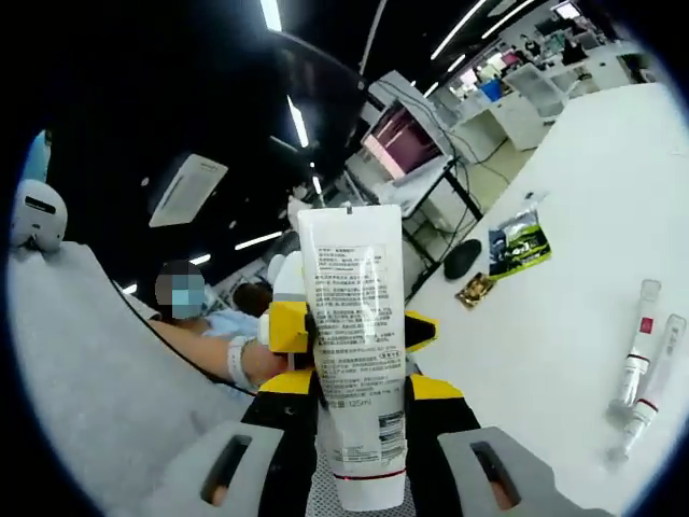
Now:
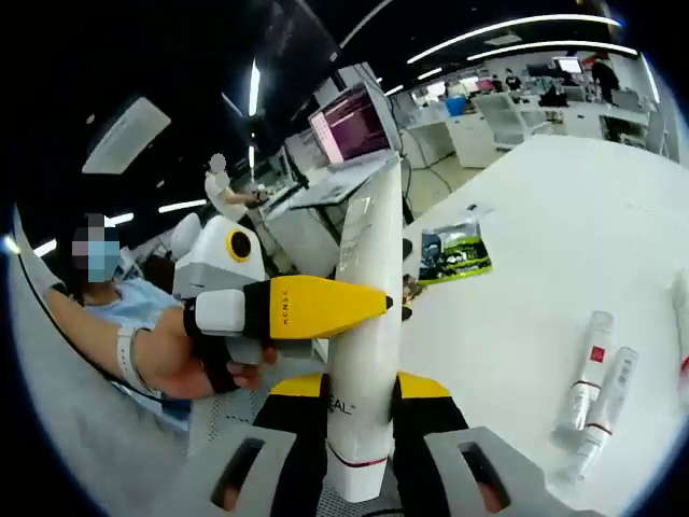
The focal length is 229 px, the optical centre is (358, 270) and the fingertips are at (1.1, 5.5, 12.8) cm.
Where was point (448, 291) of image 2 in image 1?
[513, 283]
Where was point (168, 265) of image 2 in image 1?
[261, 291]
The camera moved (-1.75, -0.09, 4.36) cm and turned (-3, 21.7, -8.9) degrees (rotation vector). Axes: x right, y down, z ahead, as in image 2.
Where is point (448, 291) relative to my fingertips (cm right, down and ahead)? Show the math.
In image 1: (513, 283)
Lens distortion: too large to triangulate
Depth by eye ~ 29.7 cm
Right of the camera ~ 12.4 cm
Down from the camera ~ 2.9 cm
Offset = (right, down, depth) - fingertips = (12.4, 2.9, 29.7) - (1.1, 5.5, 12.8) = (11.3, -2.6, 16.9) cm
Between the fingers? no
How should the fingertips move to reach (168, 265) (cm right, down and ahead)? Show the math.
In image 1: (261, 291)
Lens distortion: too large to triangulate
Depth by eye ~ 14.4 cm
Right of the camera ~ -16.1 cm
Down from the camera ~ -0.4 cm
Offset = (right, down, depth) - fingertips = (-16.1, -0.4, 14.4) - (1.1, 5.5, 12.8) = (-17.2, -5.9, 1.6) cm
Between the fingers? no
